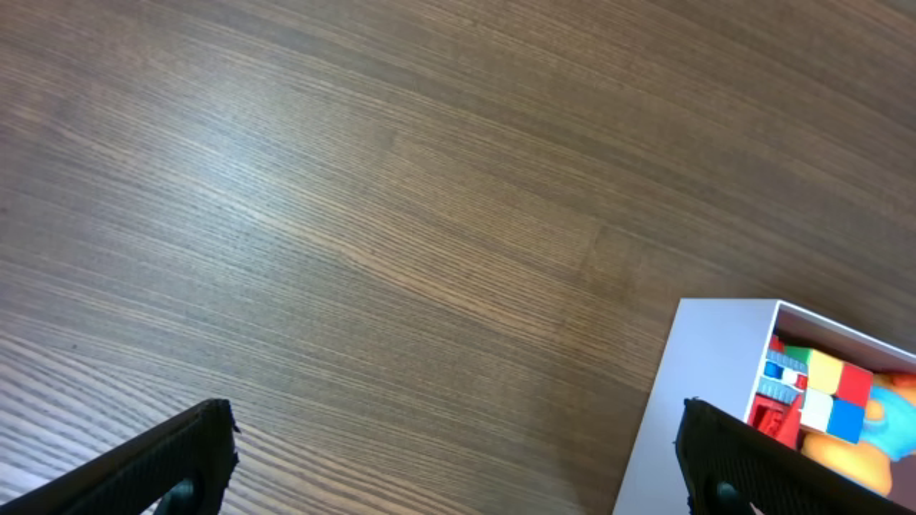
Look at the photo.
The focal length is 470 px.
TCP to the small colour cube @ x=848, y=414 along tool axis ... 6.1 in.
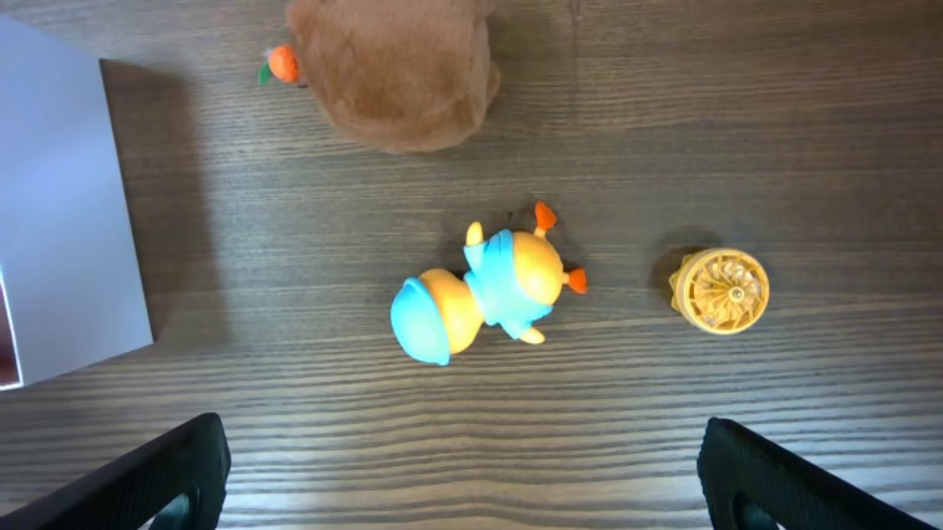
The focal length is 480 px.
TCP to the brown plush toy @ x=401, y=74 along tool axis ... 6.2 in.
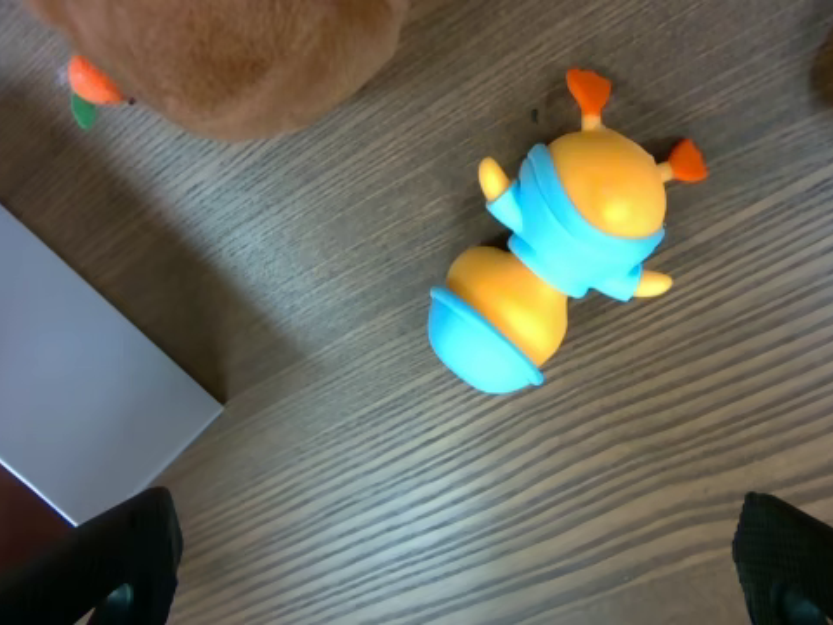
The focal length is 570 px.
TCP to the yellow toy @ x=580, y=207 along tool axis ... 4.0 in.
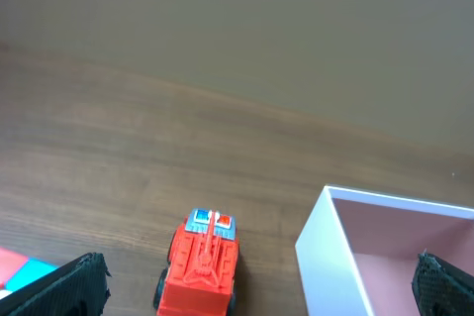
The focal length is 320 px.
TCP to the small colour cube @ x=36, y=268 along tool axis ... 3.4 in.
